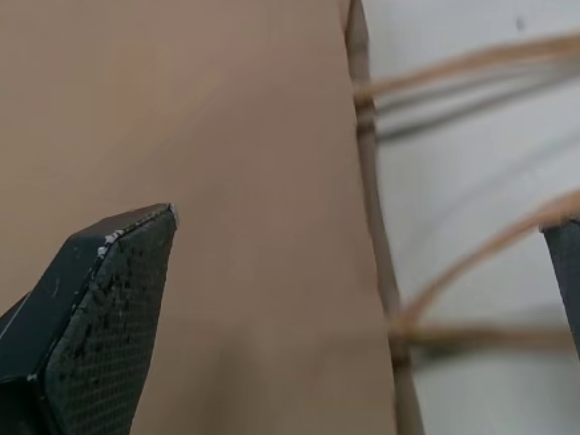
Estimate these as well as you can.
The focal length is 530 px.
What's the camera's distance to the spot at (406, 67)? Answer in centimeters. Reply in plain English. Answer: It's roughly 15.4 centimetres from the lens.
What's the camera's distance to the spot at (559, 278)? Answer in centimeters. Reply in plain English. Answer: It's roughly 9.4 centimetres from the lens.
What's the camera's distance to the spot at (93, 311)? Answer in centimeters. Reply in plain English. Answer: It's roughly 6.7 centimetres from the lens.
